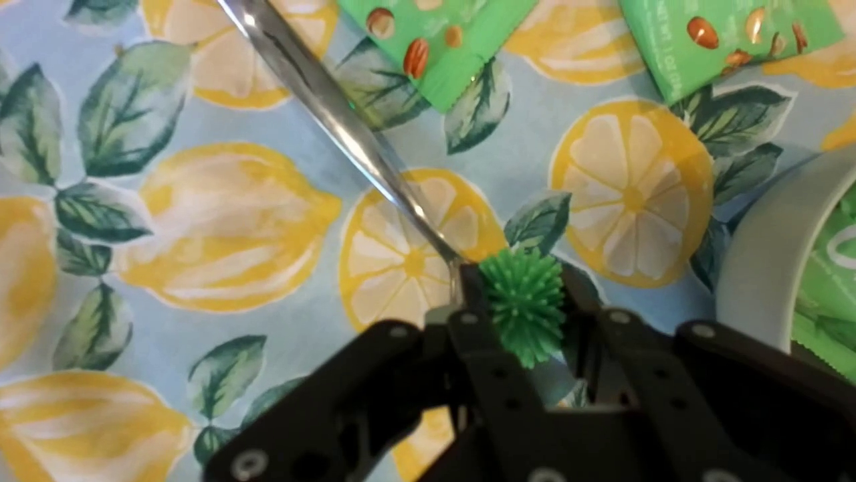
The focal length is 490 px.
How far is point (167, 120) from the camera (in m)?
0.188
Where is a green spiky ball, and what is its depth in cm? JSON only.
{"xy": [525, 308], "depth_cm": 15.5}
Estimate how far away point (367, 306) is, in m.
0.204
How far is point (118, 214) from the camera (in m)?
0.191
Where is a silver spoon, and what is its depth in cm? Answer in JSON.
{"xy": [348, 134], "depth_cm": 19.4}
